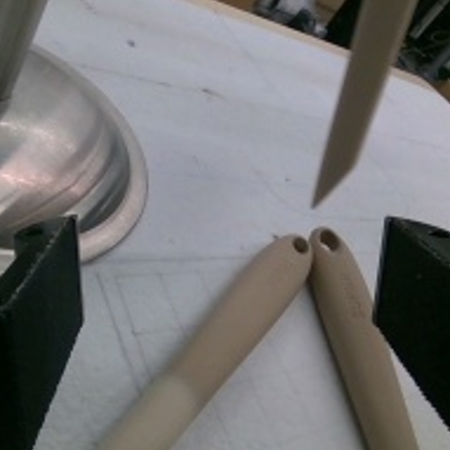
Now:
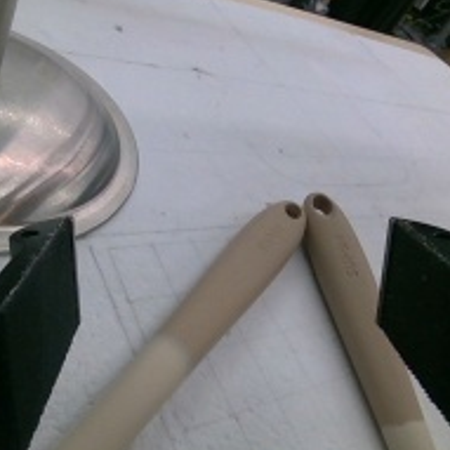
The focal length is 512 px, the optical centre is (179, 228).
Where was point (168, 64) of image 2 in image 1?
[179, 84]
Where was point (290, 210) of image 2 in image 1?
[298, 244]
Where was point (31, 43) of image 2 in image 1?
[45, 54]
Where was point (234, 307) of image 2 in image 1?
[241, 346]
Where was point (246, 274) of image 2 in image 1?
[254, 311]
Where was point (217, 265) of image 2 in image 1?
[225, 299]
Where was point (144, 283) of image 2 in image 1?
[150, 315]
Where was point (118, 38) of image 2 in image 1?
[131, 54]
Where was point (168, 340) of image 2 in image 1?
[173, 377]
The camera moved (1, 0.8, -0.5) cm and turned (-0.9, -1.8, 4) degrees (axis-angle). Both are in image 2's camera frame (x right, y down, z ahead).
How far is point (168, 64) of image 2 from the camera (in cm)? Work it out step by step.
Match in image 1: (179, 84)
Lens distortion: small
Corrected for the turn = (179, 84) rotated by (0.9, 1.8, -4) degrees = (185, 75)
Disparity in x = 185 - 168 = 17 px
Pixels from centre = 185 - 179 = 6 px
Depth = (focal length · move right - pixels from centre · move ahead) / disparity = (512 · 1 - 6 · (-0.5)) / 17 = (512 - (-3)) / 17 = 515 / 17 = 30.3 cm
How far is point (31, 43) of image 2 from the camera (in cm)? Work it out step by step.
Match in image 1: (45, 54)
Lens distortion: small
Corrected for the turn = (45, 54) rotated by (0.9, 1.8, -4) degrees = (49, 56)
Disparity in x = 49 - 31 = 18 px
Pixels from centre = 49 - 179 = -130 px
Depth = (focal length · move right - pixels from centre · move ahead) / disparity = (512 · 1 - (-130) · (-0.5)) / 18 = (512 - 65) / 18 = 447 / 18 = 24.8 cm
